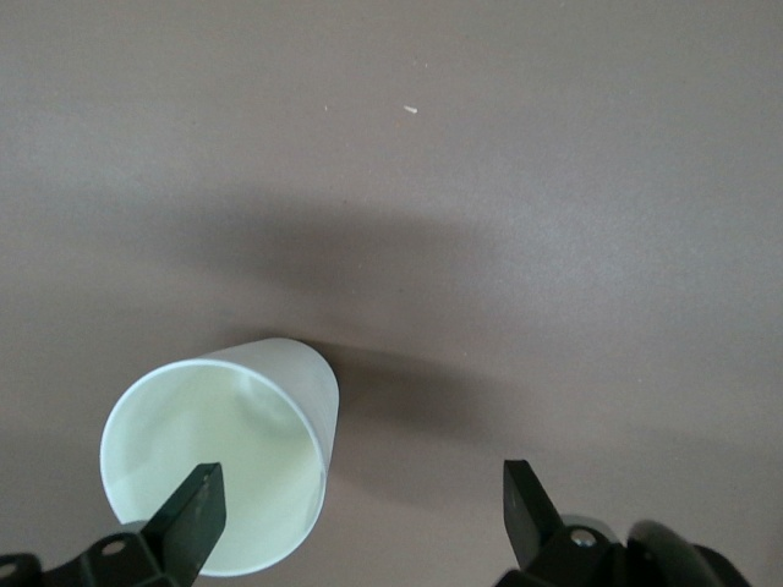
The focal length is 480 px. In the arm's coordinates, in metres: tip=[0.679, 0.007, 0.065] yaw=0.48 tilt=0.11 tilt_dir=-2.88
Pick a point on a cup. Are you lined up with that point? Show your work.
Cup: pixel (251, 409)
Going straight down, the gripper lands at: (386, 405)
Error right in the picture ≈ -0.068 m
Error up in the picture ≈ -0.002 m
Picture right, in the arm's axes = (cos(yaw), sin(yaw)) = (cos(0.48), sin(0.48)) = (0.887, 0.462)
Picture up, in the arm's axes = (-sin(yaw), cos(yaw)) = (-0.462, 0.887)
Move = error right × picture right + error up × picture up = -0.068 × (0.887, 0.462) + (-0.002) × (-0.462, 0.887) = (-0.059, -0.033) m
New position = tip + move = (0.679, 0.007) + (-0.059, -0.033) = (0.620, -0.026) m
Distance to move = √((-0.059)² + (-0.033)²) = 0.068 m
Lined up (within 0.02 m)? 0.068 ≥ 0.02, so no
